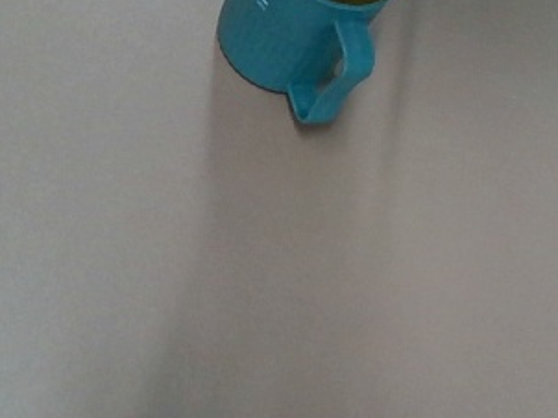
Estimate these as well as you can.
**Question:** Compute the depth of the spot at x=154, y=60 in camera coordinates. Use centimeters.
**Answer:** 41.1 centimeters

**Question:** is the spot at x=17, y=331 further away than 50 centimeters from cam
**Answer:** no

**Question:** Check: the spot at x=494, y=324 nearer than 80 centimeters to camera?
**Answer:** yes

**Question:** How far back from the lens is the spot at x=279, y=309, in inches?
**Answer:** 15.0 inches

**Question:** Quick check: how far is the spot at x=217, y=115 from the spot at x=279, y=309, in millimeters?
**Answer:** 116 millimeters

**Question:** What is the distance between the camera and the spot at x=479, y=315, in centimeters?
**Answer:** 41.9 centimeters

